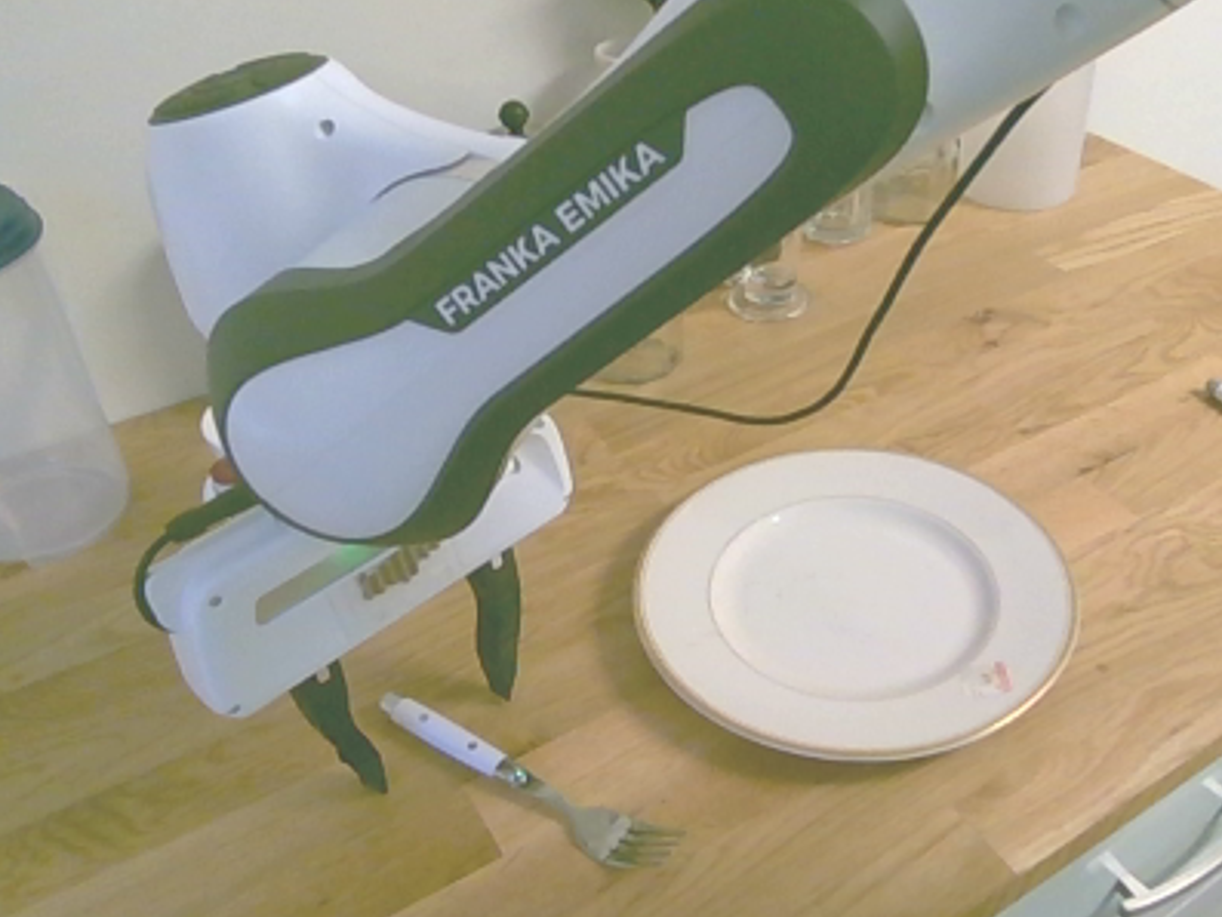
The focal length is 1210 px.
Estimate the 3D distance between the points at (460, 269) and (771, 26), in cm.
10.8
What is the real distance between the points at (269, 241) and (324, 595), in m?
0.171
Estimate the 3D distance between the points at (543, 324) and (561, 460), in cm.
27.6
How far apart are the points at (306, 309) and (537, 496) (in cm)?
26.6
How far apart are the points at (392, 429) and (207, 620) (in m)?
0.197
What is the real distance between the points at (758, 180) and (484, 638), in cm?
40.5
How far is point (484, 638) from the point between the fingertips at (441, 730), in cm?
5.3
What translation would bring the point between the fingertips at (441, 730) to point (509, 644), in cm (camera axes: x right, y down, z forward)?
3.6, -4.6, 0.0
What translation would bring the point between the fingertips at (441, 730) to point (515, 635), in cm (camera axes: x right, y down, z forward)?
3.9, -5.0, 0.1
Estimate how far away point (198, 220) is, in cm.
43.5
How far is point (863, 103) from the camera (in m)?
0.298
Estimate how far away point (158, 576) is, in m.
0.488
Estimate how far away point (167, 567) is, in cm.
48.9
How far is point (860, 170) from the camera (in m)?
0.310
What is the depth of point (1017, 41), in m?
0.311
